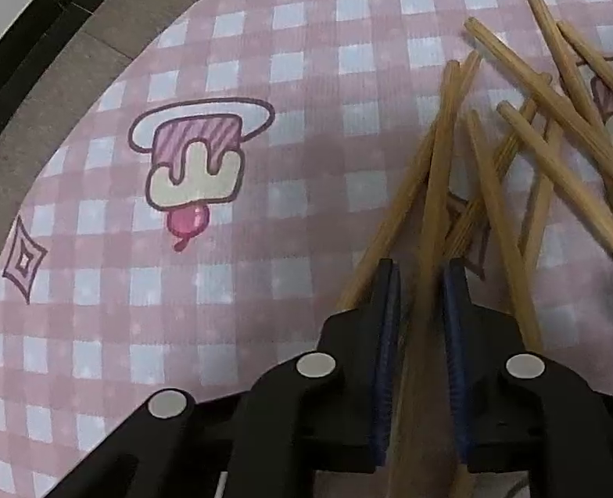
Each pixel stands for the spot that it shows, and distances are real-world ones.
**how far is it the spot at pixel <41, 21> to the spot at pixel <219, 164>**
about 139.2 centimetres

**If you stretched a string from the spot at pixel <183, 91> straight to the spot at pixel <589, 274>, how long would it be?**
about 14.8 centimetres

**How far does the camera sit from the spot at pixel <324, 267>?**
about 13.9 centimetres

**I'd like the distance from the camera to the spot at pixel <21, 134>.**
about 111.3 centimetres

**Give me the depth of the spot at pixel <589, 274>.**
about 12.2 centimetres

